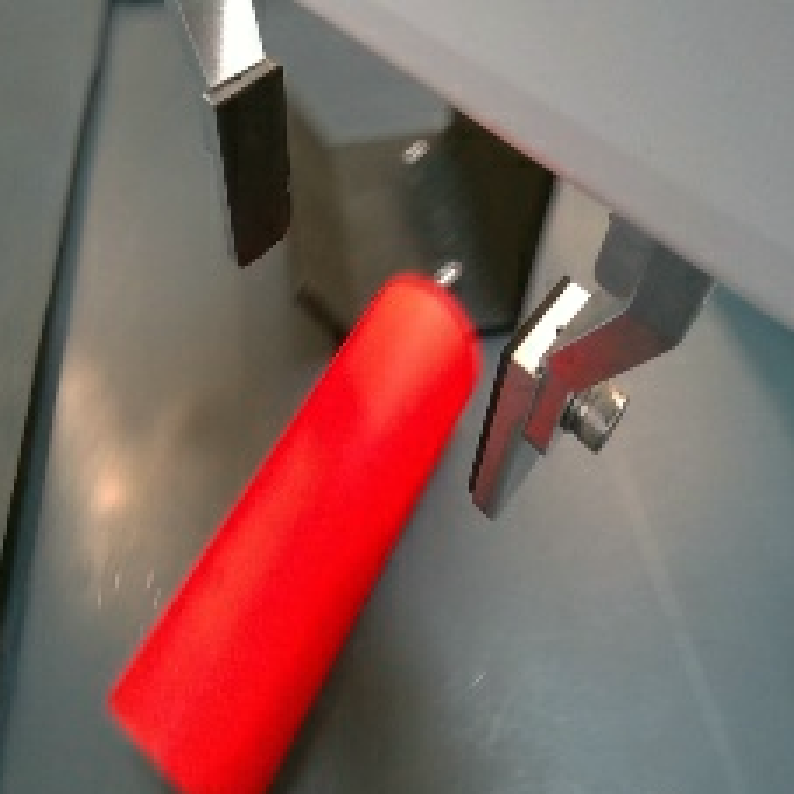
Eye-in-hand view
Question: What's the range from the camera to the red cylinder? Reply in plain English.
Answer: The camera sees the red cylinder at a depth of 0.148 m.

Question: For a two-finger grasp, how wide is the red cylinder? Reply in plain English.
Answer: The true width of the red cylinder is 0.047 m.

